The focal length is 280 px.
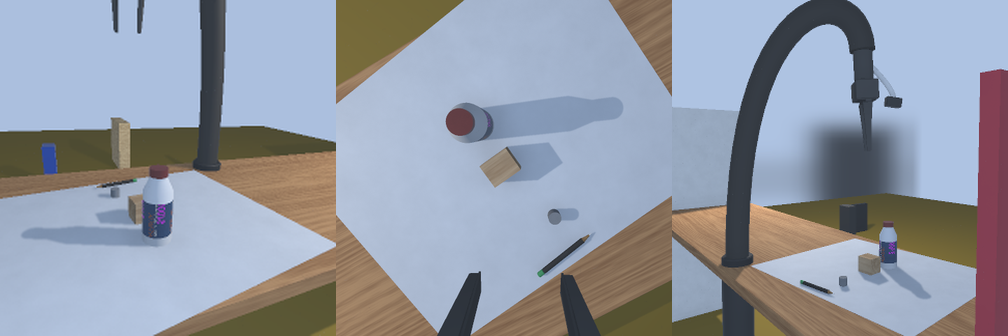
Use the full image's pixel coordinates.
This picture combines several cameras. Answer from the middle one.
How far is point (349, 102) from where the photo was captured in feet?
1.443

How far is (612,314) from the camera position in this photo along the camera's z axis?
1.095 m

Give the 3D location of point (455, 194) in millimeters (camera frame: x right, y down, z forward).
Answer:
(-77, 42, 447)

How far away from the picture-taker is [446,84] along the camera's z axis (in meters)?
0.426

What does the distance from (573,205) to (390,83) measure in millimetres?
339

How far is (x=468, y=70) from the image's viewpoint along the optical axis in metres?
0.420

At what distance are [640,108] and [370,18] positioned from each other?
1008 mm

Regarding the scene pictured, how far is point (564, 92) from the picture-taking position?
414 millimetres

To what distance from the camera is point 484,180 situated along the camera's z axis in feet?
1.446

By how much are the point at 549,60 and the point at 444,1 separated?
76.6 cm

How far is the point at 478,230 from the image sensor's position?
45.2 centimetres

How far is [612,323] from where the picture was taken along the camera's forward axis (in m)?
1.100

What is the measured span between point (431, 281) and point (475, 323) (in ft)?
0.347

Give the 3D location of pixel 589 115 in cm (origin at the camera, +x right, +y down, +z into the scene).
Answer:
(13.1, -8.0, 41.6)
